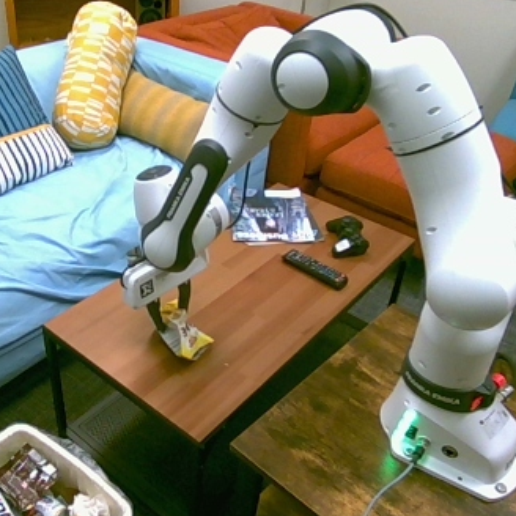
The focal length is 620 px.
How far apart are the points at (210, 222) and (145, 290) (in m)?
0.21
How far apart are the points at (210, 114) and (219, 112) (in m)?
0.02
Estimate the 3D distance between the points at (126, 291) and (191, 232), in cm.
24.6
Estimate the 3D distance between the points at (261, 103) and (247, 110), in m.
0.02
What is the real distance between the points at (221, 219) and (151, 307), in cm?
25.3
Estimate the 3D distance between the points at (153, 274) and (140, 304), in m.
0.06
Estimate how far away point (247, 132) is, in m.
0.90
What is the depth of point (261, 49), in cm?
83.6
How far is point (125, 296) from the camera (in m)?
1.19
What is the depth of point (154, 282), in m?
1.19
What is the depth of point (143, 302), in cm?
119.2
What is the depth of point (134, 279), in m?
1.16
